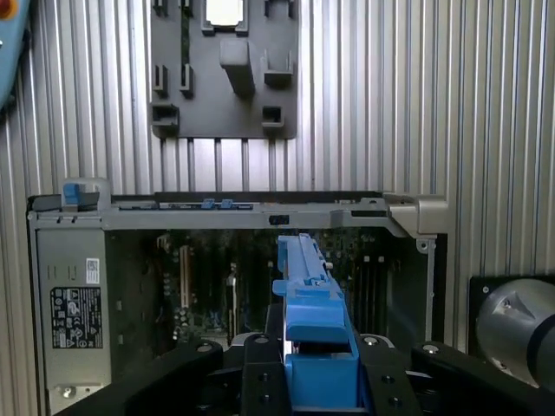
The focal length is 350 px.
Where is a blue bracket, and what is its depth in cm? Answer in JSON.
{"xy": [323, 379], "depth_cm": 10.5}
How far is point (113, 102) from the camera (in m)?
0.488
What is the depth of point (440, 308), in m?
0.367
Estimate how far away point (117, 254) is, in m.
0.367
